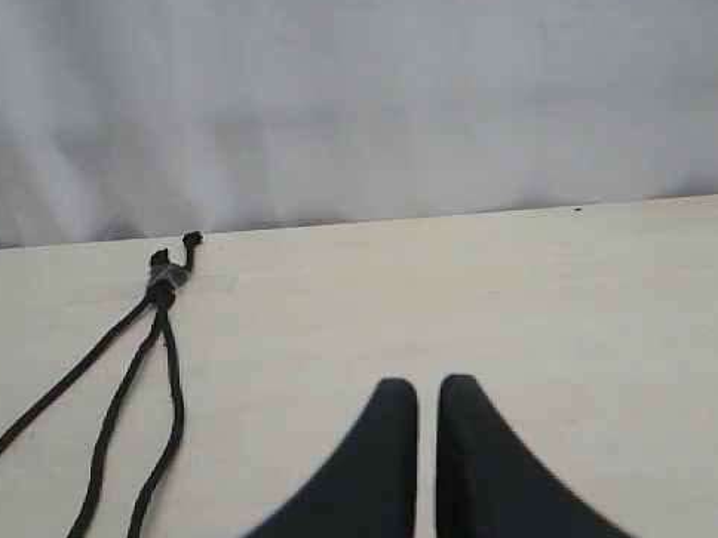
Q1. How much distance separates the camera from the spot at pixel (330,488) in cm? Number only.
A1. 8.1

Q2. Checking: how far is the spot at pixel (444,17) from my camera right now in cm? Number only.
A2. 64.9

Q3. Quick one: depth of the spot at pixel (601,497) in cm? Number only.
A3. 38.1

